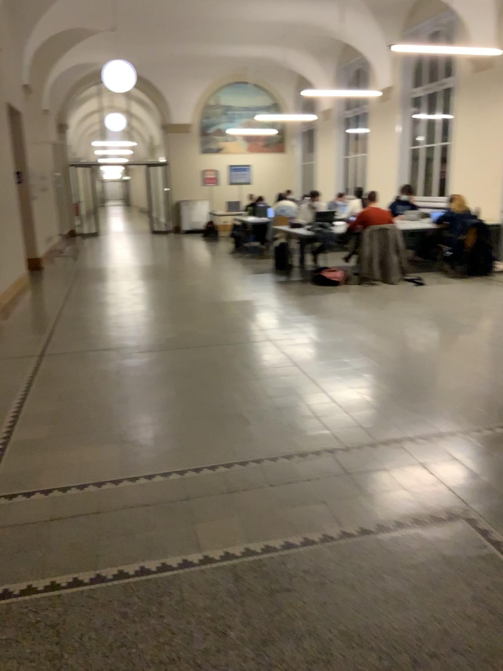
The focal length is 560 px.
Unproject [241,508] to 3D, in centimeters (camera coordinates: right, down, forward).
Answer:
(-4, 81, 251)

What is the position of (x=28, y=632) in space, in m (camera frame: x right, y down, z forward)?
(-0.72, 0.99, 1.84)

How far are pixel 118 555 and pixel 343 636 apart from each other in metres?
0.92

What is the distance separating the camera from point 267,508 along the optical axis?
2508 millimetres

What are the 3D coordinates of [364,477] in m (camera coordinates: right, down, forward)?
(0.56, 0.73, 2.77)

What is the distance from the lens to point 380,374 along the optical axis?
4215 millimetres

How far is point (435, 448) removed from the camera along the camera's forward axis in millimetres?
3043

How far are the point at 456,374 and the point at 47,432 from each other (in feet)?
9.44

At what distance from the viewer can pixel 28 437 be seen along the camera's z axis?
326 centimetres

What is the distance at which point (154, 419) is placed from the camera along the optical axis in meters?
3.47

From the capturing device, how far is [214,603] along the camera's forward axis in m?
1.95

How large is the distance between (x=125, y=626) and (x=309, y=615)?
608 millimetres

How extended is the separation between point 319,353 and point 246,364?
66 centimetres

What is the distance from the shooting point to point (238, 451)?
3.07 m

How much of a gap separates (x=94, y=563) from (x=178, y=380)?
2.06 m

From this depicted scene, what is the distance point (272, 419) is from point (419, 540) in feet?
4.41

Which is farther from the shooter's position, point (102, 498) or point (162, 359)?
point (162, 359)

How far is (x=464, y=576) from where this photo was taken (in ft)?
6.76

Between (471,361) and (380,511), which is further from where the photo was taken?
(471,361)

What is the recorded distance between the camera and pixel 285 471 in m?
2.84
